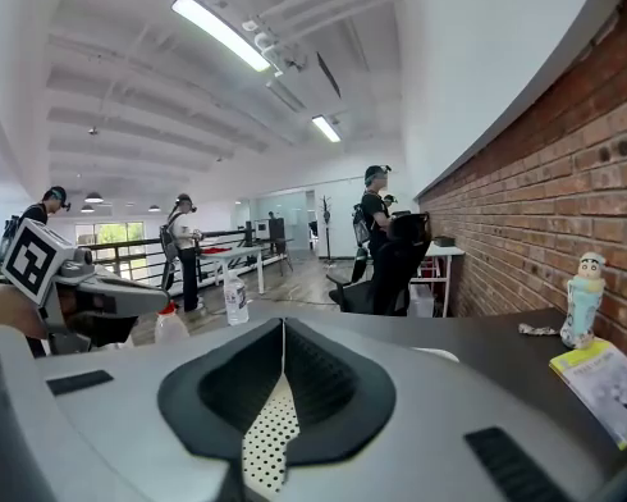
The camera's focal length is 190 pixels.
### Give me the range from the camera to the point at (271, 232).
434.2 cm.

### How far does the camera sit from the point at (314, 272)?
425.4 cm.

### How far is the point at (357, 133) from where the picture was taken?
433.6 cm.

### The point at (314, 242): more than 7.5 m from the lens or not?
No.

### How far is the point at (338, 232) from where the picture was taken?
504.7 cm.

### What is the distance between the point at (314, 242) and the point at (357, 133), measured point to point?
310.2 cm.

